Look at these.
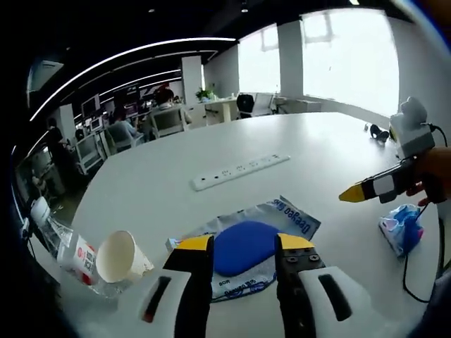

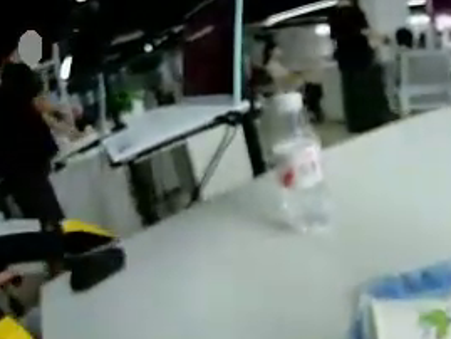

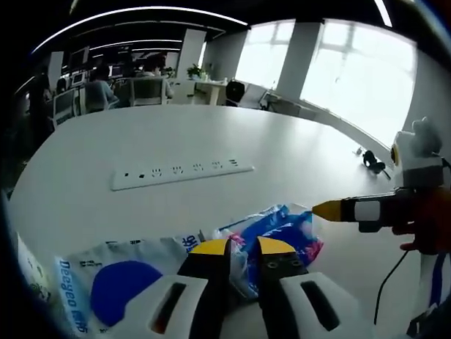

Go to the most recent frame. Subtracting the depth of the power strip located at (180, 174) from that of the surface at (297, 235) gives -0.10 meters.
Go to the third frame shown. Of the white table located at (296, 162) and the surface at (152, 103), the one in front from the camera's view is the white table located at (296, 162).
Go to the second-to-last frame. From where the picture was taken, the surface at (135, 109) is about 2.95 meters away.
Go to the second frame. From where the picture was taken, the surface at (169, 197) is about 2.46 meters away.
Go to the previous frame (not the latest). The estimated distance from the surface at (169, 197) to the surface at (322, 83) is 2.77 meters.
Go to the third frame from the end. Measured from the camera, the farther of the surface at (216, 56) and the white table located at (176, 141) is the surface at (216, 56).
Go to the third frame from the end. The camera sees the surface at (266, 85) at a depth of 3.14 meters.
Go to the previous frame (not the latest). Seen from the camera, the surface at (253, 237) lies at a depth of 0.47 meters.
